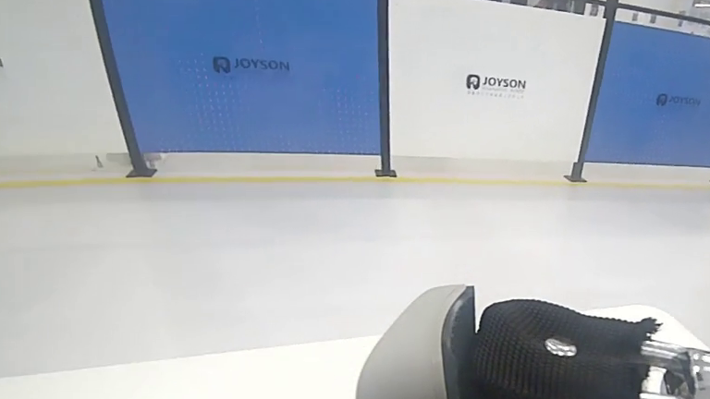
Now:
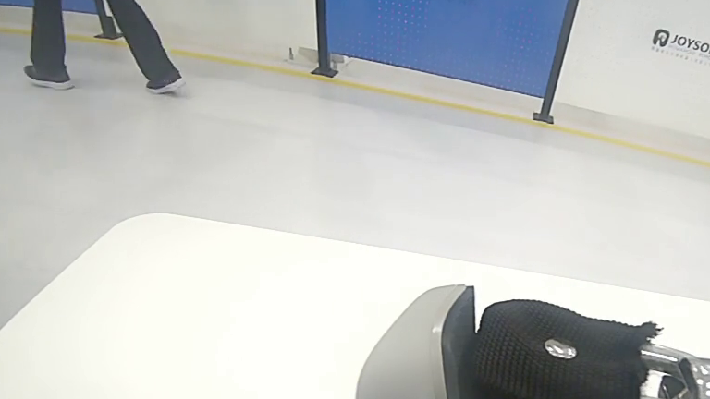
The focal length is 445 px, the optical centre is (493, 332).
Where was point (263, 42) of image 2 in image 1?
[64, 155]
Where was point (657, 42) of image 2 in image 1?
[471, 86]
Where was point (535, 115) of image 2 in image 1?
[377, 172]
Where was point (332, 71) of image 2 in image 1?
[150, 170]
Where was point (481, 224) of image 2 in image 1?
[352, 290]
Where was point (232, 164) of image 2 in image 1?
[57, 295]
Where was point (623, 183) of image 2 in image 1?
[477, 217]
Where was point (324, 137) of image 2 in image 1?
[159, 240]
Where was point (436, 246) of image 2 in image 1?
[312, 323]
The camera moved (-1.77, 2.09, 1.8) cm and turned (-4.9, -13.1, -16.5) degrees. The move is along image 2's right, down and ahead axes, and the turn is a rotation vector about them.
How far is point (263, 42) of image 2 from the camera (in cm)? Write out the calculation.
In image 1: (64, 155)
Lens distortion: too large to triangulate
Depth by eye ~ 284.4 cm
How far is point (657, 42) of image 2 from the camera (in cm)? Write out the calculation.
In image 1: (471, 86)
Lens distortion: too large to triangulate
Depth by eye ~ 270.9 cm
